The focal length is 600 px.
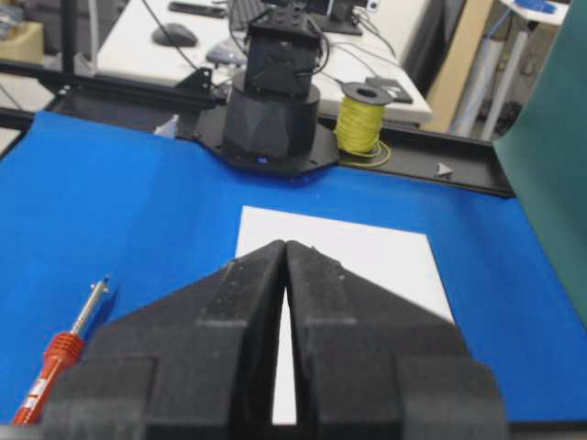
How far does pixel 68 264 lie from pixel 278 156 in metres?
0.284

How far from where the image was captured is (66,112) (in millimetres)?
812

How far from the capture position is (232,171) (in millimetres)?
727

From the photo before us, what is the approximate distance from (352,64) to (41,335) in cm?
97.4

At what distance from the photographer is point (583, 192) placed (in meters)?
0.612

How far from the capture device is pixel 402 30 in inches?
89.45

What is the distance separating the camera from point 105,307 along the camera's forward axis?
494mm

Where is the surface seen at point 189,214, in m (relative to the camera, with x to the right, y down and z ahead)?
(-0.106, -0.015, 0.630)

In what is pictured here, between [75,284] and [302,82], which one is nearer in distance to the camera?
[75,284]

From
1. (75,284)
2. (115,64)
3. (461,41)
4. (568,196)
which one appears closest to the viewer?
(75,284)

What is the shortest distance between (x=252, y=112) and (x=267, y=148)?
47mm

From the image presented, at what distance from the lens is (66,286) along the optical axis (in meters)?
0.510

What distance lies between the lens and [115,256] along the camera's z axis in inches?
21.74

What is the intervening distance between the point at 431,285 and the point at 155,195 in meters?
0.307

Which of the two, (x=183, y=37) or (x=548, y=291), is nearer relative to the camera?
(x=548, y=291)

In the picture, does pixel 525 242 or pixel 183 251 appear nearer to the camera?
pixel 183 251

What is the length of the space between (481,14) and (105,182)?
2.139 m

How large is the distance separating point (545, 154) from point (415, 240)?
0.195 metres

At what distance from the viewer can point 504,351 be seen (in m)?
0.546

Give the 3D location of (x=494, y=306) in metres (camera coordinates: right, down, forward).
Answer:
(0.206, 0.079, 0.600)

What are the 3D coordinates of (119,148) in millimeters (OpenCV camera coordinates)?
(-208, -97, 728)

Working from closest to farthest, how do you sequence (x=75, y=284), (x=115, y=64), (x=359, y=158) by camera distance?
(x=75, y=284)
(x=359, y=158)
(x=115, y=64)

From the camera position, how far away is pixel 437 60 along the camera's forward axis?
2311 mm
